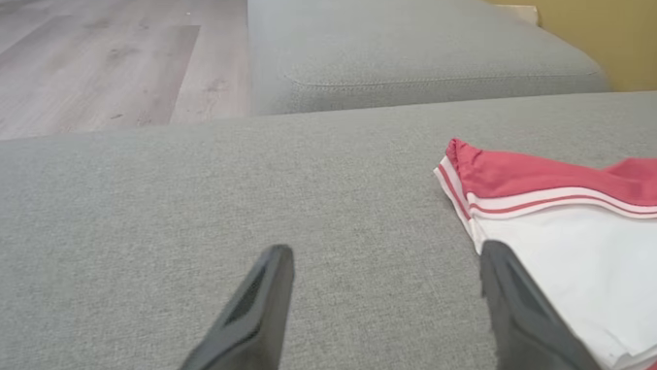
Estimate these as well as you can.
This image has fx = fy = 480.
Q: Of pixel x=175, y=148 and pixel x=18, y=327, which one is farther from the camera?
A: Pixel x=175, y=148
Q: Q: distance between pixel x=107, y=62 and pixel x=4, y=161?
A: 162.1 cm
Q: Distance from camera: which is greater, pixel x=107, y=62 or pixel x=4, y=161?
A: Pixel x=107, y=62
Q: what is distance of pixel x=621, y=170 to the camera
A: 29.6 cm
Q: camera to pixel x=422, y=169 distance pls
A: 34.3 cm
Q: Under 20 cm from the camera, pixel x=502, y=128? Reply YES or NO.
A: NO
